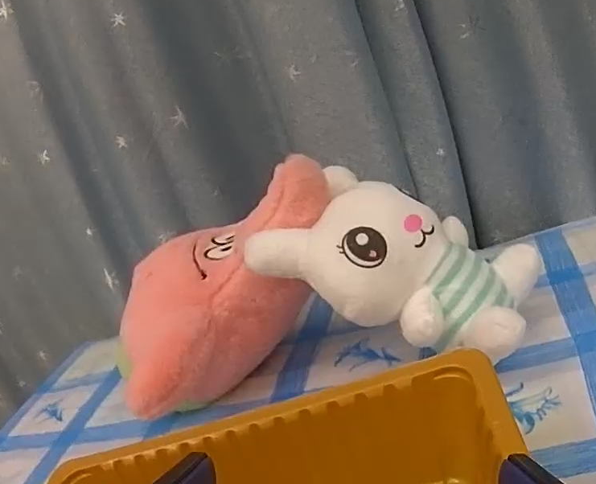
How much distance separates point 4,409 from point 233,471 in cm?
73.0

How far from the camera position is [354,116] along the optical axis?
0.577m

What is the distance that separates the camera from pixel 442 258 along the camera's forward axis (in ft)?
1.285

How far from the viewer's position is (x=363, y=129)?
58.1 cm

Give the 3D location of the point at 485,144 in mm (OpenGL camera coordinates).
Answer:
(192, 105, -600)

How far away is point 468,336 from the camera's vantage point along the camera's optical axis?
1.199 feet

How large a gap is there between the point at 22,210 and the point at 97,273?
0.139m

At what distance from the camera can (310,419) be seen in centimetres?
30.7

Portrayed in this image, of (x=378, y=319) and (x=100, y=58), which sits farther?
(x=100, y=58)

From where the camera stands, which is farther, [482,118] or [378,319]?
[482,118]

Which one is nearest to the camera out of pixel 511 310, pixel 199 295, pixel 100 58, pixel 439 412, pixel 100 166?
pixel 439 412

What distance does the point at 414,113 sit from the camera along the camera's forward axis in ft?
1.949

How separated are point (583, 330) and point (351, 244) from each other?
0.181 metres

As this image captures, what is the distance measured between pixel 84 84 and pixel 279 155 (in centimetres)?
25.6

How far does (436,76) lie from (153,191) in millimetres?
352

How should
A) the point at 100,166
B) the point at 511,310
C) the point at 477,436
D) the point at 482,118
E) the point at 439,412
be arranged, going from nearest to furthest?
the point at 477,436, the point at 439,412, the point at 511,310, the point at 482,118, the point at 100,166

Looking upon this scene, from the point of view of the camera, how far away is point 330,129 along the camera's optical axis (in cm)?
58.6

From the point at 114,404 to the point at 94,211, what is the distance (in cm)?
26.4

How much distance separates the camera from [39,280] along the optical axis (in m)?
0.792

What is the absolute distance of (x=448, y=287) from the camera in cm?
38.3

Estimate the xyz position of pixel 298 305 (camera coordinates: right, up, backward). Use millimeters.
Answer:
(1, -50, -475)

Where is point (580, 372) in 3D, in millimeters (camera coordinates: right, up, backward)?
(183, -82, -353)

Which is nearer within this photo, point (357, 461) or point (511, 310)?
point (357, 461)
